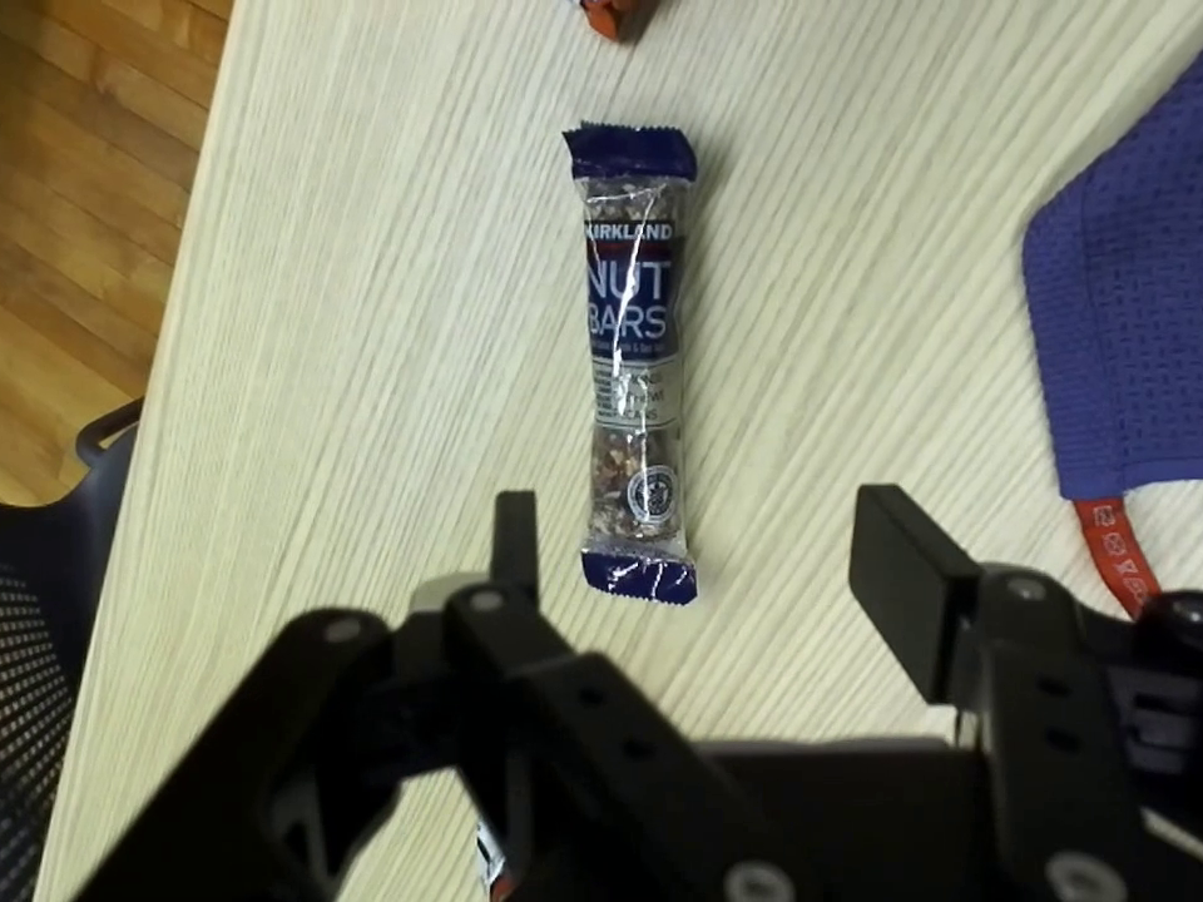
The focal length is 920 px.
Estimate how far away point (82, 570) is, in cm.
74.5
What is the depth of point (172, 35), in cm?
121.0
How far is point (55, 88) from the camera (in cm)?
132.5
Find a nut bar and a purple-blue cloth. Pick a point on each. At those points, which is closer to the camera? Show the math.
Nut bar: pixel (635, 338), depth ≈ 30.1 cm
Purple-blue cloth: pixel (1199, 276), depth ≈ 25.3 cm
Depths: 25.3 < 30.1
Answer: purple-blue cloth
